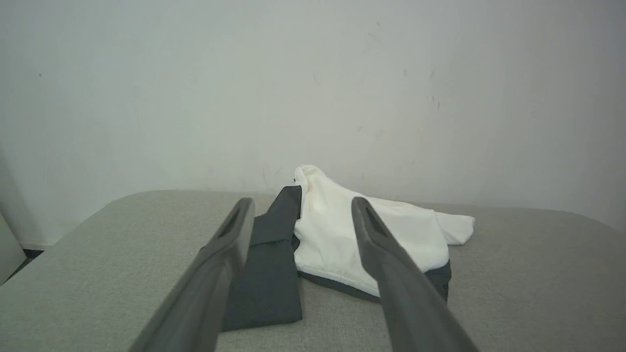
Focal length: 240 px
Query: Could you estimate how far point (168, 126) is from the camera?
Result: 0.581 m
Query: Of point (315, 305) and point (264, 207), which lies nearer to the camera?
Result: point (315, 305)
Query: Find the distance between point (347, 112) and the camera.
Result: 0.571 m
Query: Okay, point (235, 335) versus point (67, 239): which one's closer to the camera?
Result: point (235, 335)
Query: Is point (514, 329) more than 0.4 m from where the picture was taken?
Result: no
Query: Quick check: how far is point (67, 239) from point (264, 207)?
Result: 0.300 m
